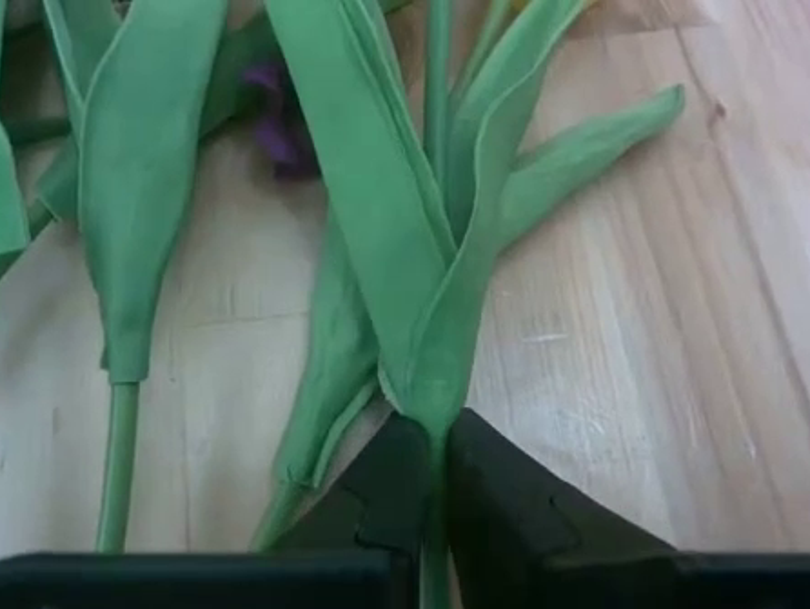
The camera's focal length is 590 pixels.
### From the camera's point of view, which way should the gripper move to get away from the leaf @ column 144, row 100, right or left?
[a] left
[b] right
b

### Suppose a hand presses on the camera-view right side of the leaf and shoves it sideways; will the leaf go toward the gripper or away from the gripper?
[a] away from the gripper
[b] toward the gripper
a

